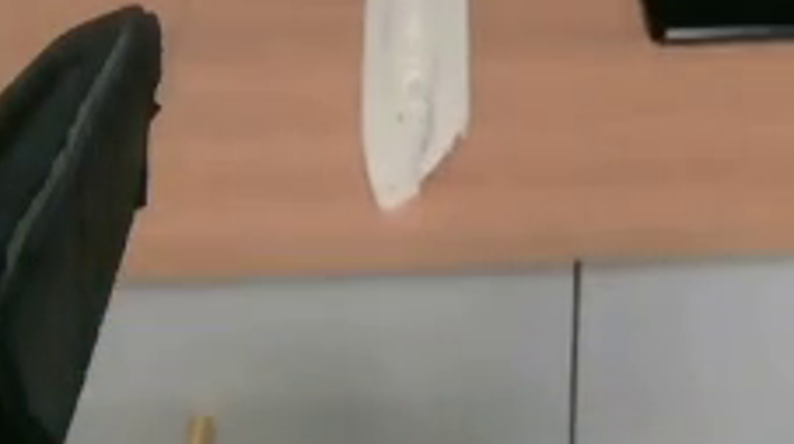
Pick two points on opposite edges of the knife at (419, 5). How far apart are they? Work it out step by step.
Actual size ≈ 4.2 cm
Endpoints: (366, 3), (471, 7)
Size in the image = √((471 - 366)² + (7 - 3)²) = 105 px
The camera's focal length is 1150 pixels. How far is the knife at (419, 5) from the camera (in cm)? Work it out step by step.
Depth = focal length × actual size / size in the image = 1150 × 4.2 / 105 = 46.0 cm
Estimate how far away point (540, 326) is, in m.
0.449
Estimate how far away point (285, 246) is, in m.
0.395
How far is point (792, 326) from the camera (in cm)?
45.4
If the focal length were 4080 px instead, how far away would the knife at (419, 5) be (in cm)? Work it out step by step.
Depth = focal length × actual size / size in the image = 4080 × 4.2 / 105 = 163.2 cm
